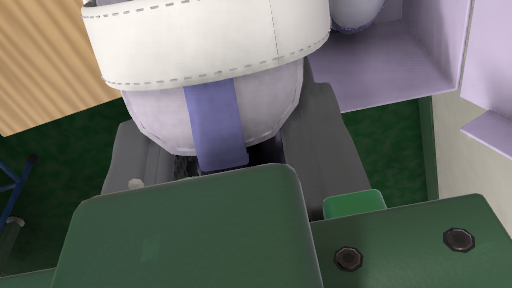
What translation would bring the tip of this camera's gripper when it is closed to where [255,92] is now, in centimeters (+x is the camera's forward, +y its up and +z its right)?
(-5.0, -0.8, 0.9)

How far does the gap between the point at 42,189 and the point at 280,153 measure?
1.71 metres

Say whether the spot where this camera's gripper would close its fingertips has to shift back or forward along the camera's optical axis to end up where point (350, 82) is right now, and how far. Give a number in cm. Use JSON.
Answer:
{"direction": "forward", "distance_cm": 16.7}

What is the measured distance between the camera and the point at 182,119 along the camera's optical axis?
0.352ft

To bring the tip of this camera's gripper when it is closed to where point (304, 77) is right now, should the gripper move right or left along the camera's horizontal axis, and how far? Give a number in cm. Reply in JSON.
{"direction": "right", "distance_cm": 2.4}

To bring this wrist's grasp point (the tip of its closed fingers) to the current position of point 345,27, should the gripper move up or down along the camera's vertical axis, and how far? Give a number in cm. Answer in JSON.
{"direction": "up", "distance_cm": 7.0}

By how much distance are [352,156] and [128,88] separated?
0.187 ft

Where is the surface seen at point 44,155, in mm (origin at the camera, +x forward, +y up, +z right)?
(1516, -41, -760)

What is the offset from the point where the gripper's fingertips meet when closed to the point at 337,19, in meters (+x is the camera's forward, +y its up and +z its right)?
(0.168, 0.074, 0.072)

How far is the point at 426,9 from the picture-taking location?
319 mm

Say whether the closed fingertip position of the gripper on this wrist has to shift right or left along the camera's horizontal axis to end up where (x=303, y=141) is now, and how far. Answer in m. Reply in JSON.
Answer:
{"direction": "right", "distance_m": 0.022}

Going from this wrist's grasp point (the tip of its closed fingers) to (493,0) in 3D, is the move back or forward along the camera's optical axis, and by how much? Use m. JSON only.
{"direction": "forward", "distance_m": 0.085}

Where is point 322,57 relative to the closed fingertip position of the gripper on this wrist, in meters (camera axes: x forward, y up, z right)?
(0.201, 0.052, 0.066)

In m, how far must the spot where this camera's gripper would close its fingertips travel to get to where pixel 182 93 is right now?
0.05

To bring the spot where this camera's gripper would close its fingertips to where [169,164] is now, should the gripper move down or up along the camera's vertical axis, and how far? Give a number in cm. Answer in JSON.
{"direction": "down", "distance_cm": 2.7}

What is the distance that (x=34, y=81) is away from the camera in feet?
1.30

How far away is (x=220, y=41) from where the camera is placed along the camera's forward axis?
9.4cm

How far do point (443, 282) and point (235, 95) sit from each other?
6.2cm

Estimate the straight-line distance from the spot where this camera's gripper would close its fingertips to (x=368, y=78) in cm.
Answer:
19.4

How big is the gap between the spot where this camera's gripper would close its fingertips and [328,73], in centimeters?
19.7
